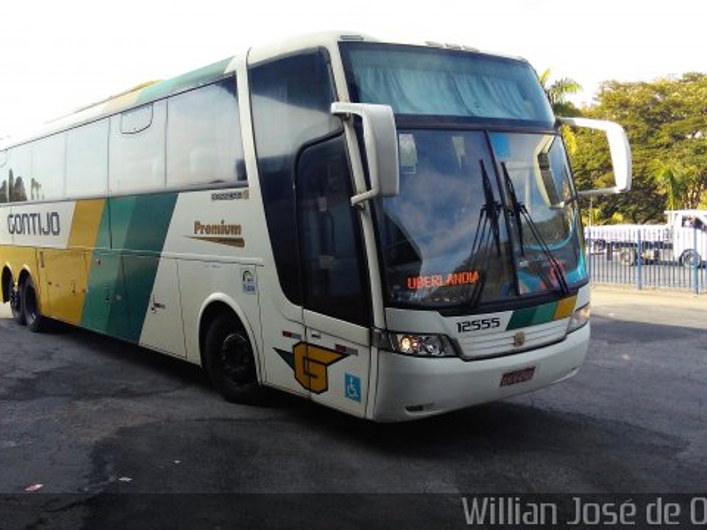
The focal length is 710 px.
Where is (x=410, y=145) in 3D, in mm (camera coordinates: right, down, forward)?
(407, -863, 5129)

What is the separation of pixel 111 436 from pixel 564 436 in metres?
3.73

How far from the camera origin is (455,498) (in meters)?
4.56

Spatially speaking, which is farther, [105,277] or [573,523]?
[105,277]

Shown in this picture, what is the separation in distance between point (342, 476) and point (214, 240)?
277 centimetres

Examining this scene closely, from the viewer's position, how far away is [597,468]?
16.6ft

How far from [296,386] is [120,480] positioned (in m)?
1.60

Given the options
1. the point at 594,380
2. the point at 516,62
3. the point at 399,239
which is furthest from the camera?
the point at 594,380

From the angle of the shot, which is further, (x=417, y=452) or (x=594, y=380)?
(x=594, y=380)

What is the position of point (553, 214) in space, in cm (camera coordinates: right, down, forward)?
(160, -41, 575)

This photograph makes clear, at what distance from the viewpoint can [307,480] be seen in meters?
4.87

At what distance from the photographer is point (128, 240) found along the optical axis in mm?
8296

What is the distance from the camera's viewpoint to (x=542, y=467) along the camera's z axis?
511 centimetres

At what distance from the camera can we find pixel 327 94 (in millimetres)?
5325

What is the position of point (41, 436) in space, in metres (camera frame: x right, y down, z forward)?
(-2.60, 1.43, 5.88)

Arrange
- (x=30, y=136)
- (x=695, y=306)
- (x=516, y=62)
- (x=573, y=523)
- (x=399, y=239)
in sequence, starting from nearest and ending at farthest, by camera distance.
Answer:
(x=573, y=523) < (x=399, y=239) < (x=516, y=62) < (x=30, y=136) < (x=695, y=306)

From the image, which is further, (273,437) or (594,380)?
(594,380)

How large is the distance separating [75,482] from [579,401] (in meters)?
4.60

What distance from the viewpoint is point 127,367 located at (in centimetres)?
884

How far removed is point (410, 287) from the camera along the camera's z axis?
4.98 m

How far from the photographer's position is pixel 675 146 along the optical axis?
3888 cm

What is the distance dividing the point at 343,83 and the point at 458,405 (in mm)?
2484

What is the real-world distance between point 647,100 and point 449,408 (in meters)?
39.8
